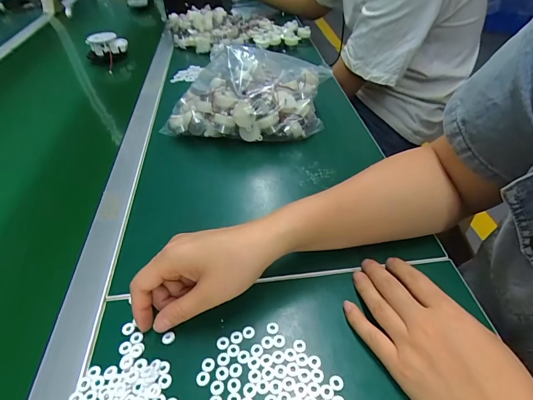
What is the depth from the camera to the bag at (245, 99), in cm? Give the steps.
Opposite edges: (169, 116), (322, 129)
True size across the line of sight ≈ 25.6 cm
Size in the image = √((322 - 169)² + (129 - 116)²) = 154 px
Focal length ≈ 330 px
Depth = focal length · true size / size in the image = 330 · 25.6 / 154 = 54.9 cm
